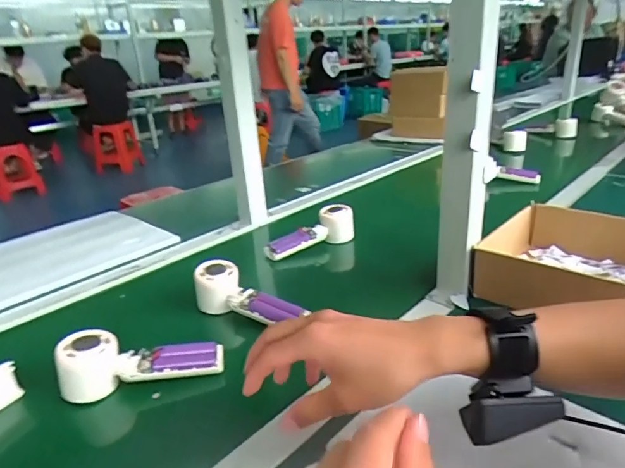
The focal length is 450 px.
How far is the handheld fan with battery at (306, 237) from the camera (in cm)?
78.9
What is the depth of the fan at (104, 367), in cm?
49.0
